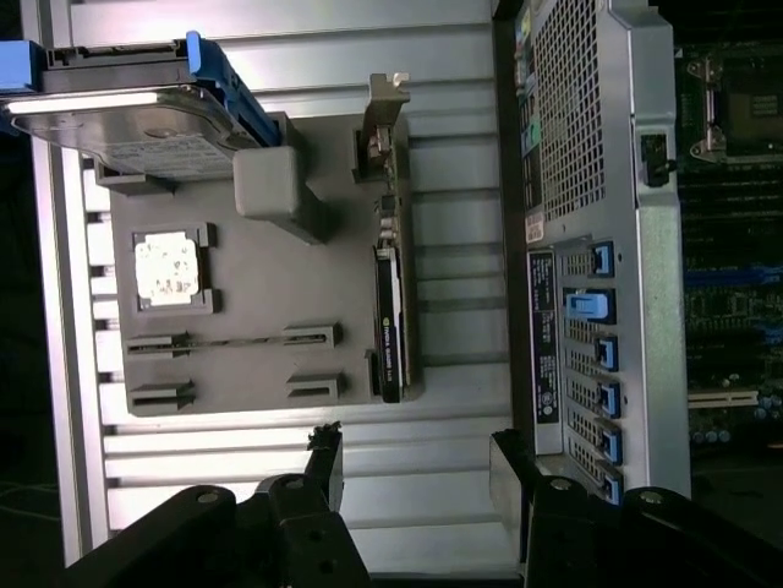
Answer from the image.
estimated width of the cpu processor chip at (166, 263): 4.4 cm.
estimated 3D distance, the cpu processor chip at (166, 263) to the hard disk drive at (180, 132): 12.1 cm.
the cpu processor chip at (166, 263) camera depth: 33.4 cm.
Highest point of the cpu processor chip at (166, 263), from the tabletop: 2.2 cm.
